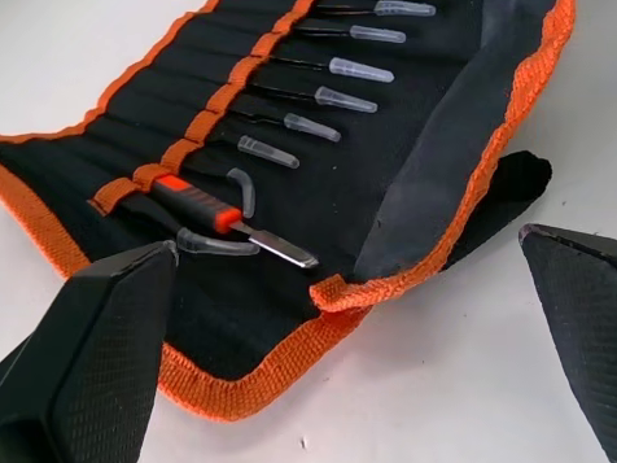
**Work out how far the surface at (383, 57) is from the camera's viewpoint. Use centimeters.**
19.5

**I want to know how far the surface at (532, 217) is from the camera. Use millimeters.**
136

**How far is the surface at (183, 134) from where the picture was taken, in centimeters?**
20.2

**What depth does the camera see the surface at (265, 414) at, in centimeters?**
13.4

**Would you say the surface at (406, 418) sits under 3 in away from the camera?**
Nope.

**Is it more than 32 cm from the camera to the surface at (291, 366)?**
Nope.

